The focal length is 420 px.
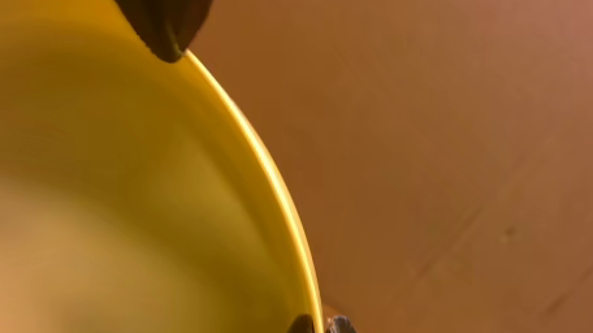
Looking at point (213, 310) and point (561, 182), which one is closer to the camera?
point (213, 310)

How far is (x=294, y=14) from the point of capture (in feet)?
1.673

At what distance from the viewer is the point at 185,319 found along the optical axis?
0.117 metres

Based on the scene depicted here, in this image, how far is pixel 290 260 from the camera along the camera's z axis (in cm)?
10.3

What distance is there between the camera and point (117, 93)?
4.81 inches

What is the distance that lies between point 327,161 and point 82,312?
436 mm

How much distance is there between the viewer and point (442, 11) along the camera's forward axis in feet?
1.460

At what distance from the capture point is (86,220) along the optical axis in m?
0.128

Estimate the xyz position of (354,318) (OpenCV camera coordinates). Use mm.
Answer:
(81, 210, 573)

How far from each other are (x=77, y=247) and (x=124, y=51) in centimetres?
6.0

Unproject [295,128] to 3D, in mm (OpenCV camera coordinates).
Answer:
(0, -49, 551)

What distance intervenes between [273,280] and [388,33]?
0.421m

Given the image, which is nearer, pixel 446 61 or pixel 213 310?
pixel 213 310

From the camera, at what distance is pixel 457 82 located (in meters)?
0.460

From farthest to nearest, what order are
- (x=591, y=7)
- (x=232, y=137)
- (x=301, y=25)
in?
(x=301, y=25), (x=591, y=7), (x=232, y=137)

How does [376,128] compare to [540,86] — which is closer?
[540,86]

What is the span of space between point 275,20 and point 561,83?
12.89 inches

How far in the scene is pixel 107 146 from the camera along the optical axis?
12.4 cm

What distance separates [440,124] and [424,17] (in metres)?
0.118

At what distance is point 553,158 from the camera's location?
0.442m

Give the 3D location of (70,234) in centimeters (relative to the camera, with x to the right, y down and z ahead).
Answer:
(-6.8, 2.1, 13.0)

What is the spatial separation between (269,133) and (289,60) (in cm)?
9.9

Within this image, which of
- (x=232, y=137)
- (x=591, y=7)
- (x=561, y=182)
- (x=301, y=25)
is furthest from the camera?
(x=301, y=25)
